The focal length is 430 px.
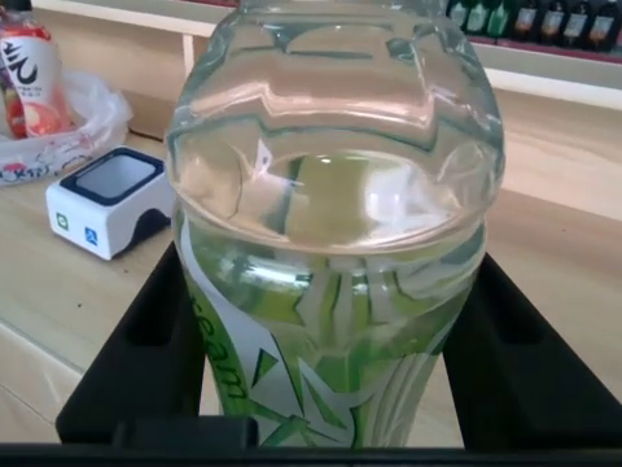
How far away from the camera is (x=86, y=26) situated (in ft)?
2.743

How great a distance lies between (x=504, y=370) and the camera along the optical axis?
76 millimetres

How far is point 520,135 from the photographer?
56.6 centimetres

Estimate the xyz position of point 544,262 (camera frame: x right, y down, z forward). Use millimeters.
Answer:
(255, 32, 485)

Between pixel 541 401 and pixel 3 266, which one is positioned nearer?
pixel 541 401

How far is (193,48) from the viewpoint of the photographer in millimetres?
630

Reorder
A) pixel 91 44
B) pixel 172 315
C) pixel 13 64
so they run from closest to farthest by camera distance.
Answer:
1. pixel 172 315
2. pixel 13 64
3. pixel 91 44

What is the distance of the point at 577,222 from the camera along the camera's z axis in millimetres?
554

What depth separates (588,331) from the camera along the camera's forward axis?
1.347 feet

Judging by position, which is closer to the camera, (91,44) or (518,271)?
(518,271)

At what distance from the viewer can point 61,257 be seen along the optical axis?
1.437ft

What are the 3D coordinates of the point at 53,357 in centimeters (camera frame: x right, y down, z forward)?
(-21.1, 10.2, 34.4)

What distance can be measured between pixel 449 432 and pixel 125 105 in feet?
2.003

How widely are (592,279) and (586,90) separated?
19.3cm

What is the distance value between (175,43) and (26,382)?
59.4cm

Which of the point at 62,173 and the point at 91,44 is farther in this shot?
the point at 91,44

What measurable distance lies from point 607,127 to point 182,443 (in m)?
0.603

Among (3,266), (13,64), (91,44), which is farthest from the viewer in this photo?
(91,44)

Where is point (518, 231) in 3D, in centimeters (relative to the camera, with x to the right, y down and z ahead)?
(24.8, -0.2, 52.8)

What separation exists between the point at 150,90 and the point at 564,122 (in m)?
0.709

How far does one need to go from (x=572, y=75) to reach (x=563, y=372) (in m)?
0.481

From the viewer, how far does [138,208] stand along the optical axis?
43.7cm

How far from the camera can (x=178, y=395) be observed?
72 millimetres
